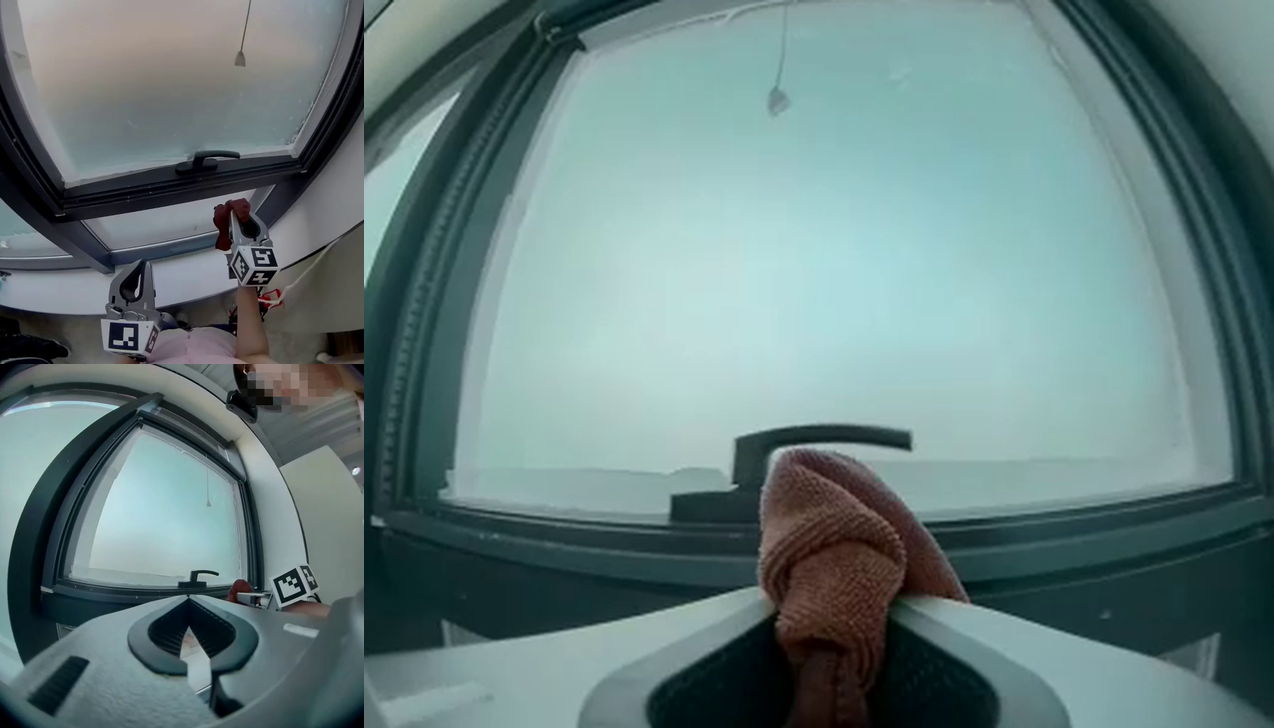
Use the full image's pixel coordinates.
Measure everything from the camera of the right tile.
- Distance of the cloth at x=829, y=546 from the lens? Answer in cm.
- 8.2 centimeters
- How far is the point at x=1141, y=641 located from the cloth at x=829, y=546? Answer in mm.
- 250 millimeters
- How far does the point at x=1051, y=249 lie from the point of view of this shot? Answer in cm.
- 30.4 centimeters
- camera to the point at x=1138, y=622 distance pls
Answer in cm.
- 15.0 centimeters
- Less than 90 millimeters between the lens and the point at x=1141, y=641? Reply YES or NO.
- NO
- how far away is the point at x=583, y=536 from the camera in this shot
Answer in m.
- 0.213 meters
